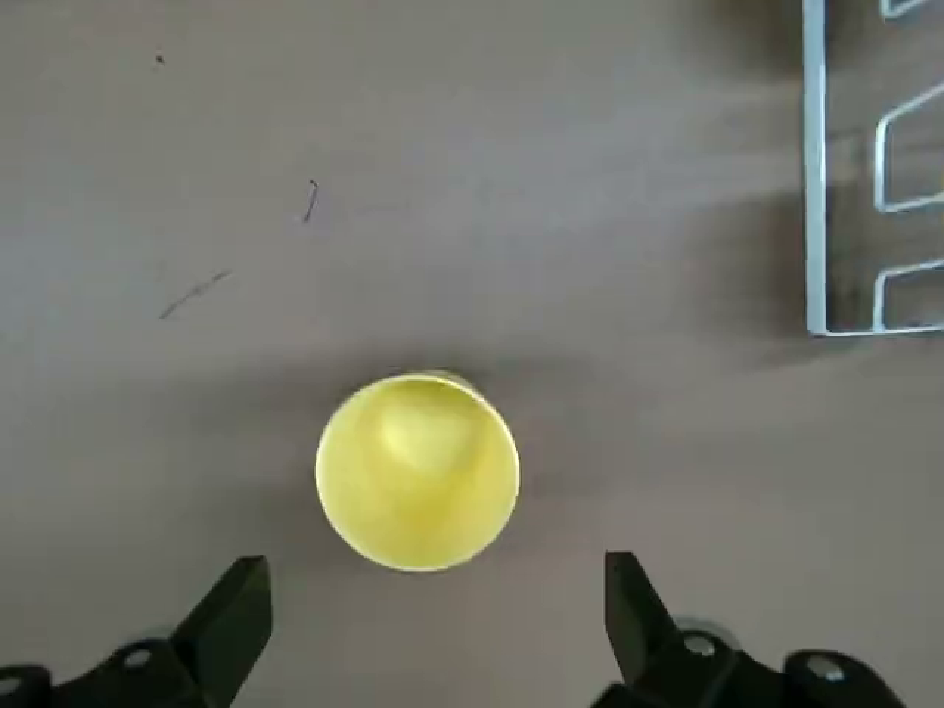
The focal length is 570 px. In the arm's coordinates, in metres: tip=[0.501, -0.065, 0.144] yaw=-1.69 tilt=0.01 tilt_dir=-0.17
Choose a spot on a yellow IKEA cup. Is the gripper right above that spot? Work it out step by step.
Yellow IKEA cup: at (416, 469)
Spot straight below the gripper: (457, 437)
Gap right in the image ≈ -0.021 m
Gap up in the image ≈ -0.017 m
Image right, in the arm's axes = (cos(yaw), sin(yaw)) = (cos(-1.69), sin(-1.69)) = (-0.119, -0.993)
Image up, in the arm's axes = (-sin(yaw), cos(yaw)) = (0.993, -0.119)
Move = gap right × image right + gap up × image up = -0.021 × (-0.119, -0.993) + (-0.017) × (0.993, -0.119) = (-0.014, 0.023) m
Goal = tip + move = (0.501, -0.065) + (-0.014, 0.023) = (0.487, -0.042) m
Length of the move = √((-0.014)² + 0.023²) = 0.027 m
Lined up (within 0.02 m)? 0.027 ≥ 0.02, so no
